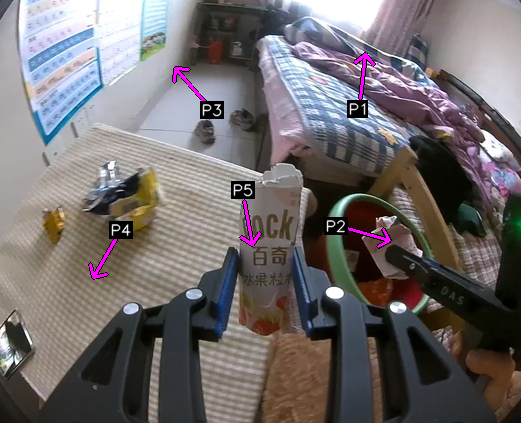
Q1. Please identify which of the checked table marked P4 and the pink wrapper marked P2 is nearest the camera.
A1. pink wrapper

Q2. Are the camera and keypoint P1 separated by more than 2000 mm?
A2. no

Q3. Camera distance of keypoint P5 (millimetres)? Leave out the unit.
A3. 110

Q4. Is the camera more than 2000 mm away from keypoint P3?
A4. no

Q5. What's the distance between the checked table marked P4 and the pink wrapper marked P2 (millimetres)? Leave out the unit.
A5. 365

